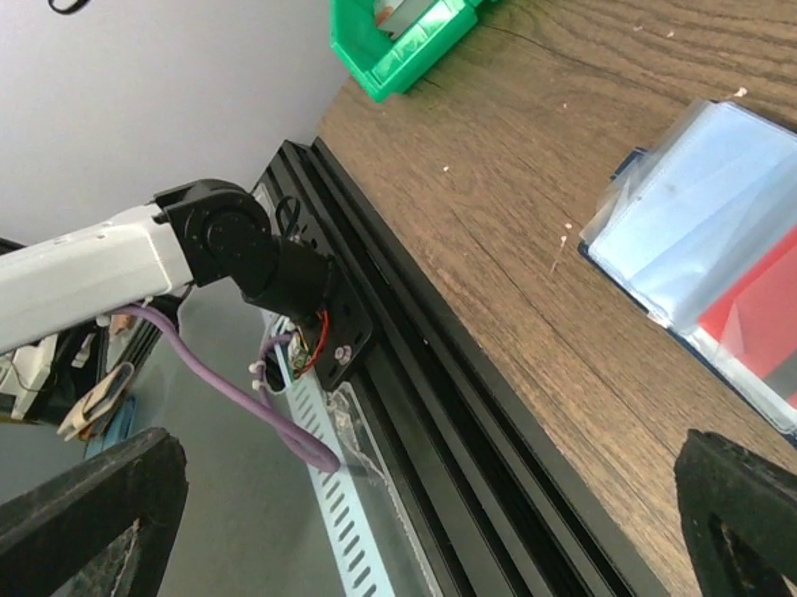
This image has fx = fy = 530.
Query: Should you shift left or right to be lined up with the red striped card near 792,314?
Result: Right!
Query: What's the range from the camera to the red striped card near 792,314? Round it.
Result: It's about 21 cm away.
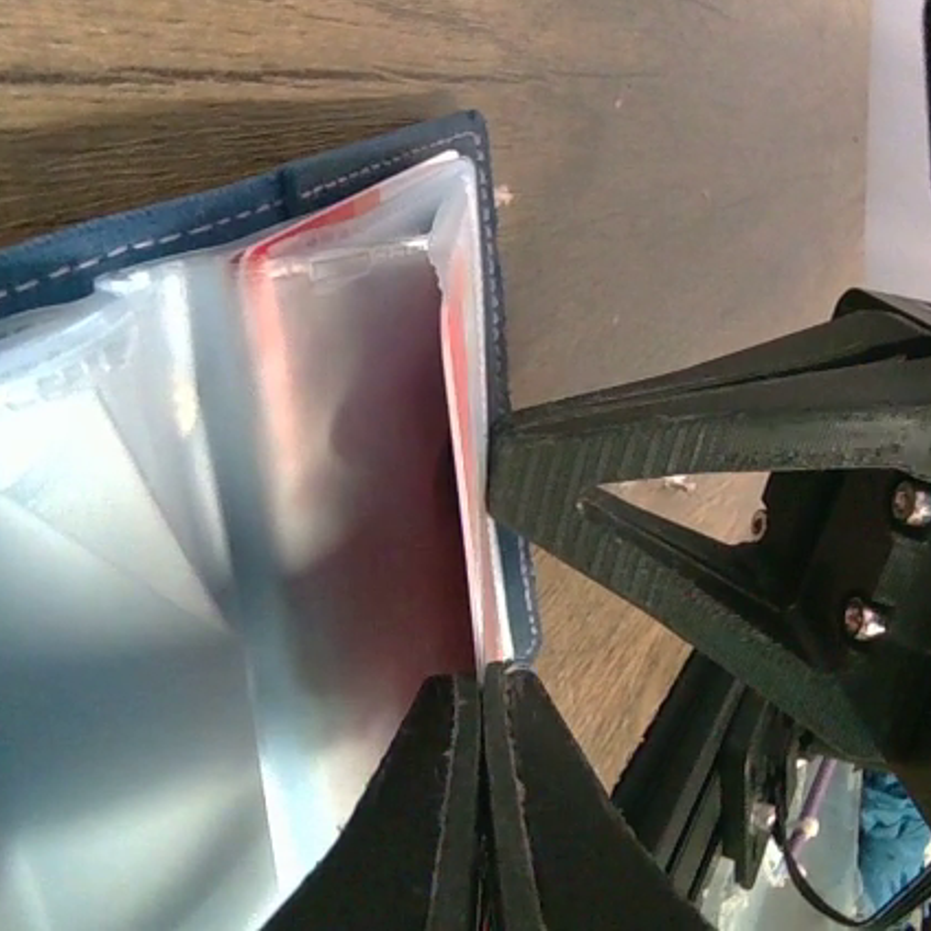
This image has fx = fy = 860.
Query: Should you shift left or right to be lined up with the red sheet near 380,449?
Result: Left!
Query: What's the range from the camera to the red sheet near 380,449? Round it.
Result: It's about 11 cm away.
